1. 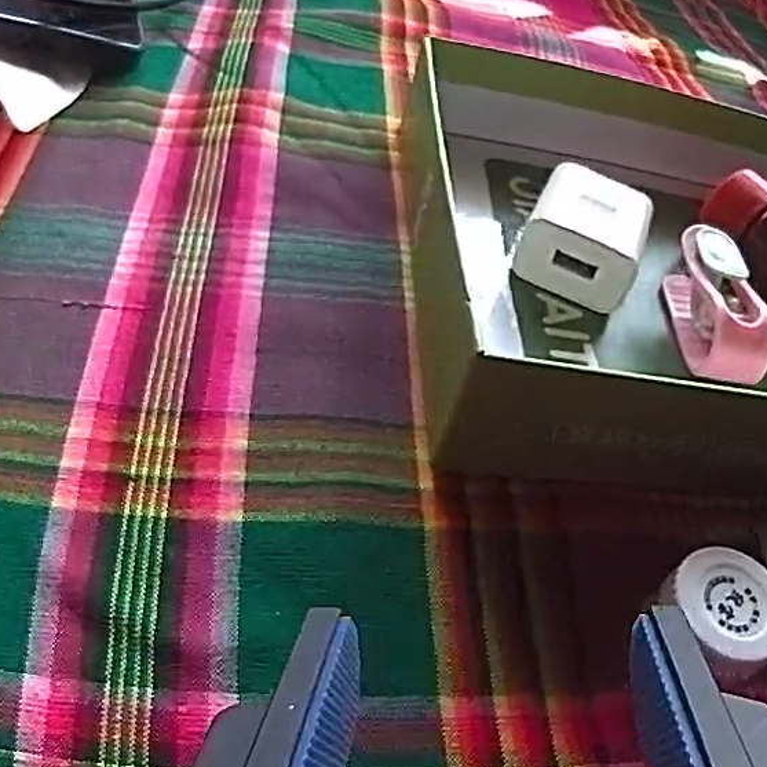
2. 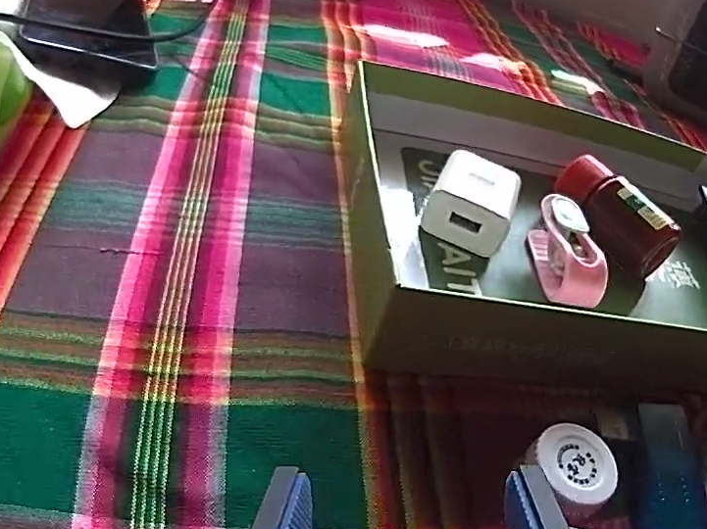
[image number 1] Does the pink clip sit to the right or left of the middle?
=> Right
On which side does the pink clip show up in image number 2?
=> Right
